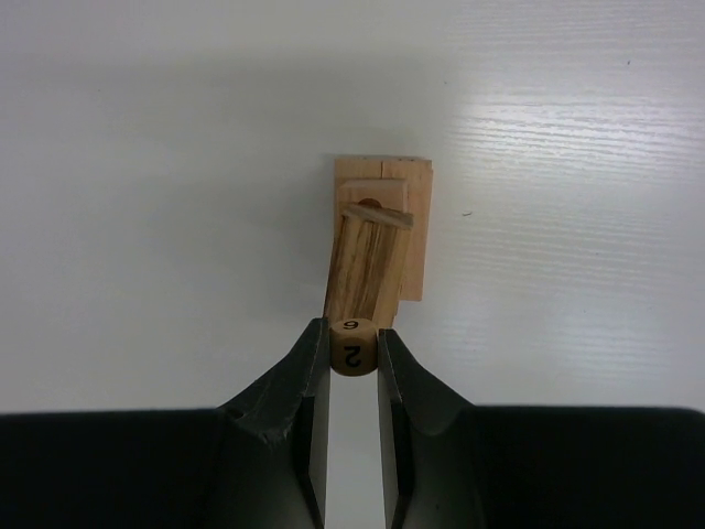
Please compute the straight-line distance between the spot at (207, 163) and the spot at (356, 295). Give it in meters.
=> approximately 0.140 meters
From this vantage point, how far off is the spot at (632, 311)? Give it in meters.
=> approximately 0.249 meters
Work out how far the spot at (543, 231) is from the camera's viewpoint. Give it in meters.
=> approximately 0.243 meters
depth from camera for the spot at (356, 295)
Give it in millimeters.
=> approximately 185 millimeters
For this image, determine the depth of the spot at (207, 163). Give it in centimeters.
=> approximately 26.1 centimeters
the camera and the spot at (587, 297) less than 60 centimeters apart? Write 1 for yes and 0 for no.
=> 1
